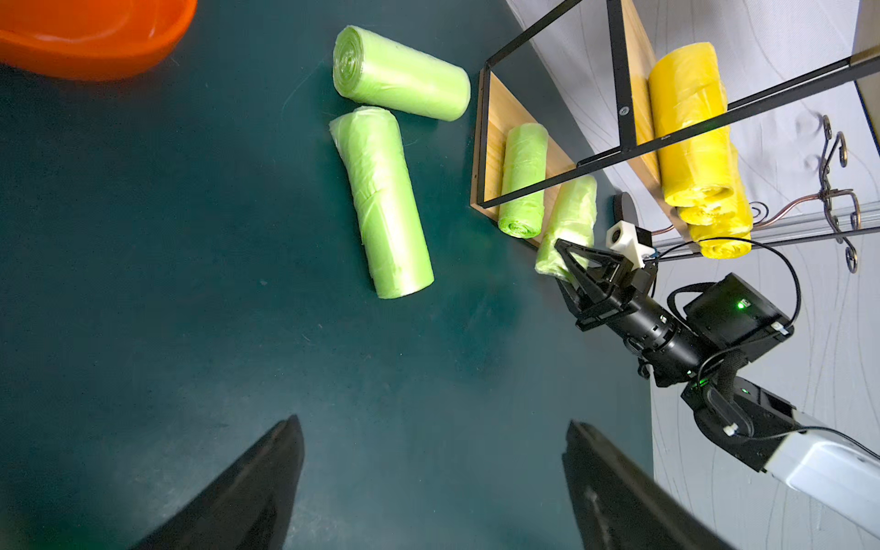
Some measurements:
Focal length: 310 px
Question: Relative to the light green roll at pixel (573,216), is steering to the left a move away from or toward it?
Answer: away from

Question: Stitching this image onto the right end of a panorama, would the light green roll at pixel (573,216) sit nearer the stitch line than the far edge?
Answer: no

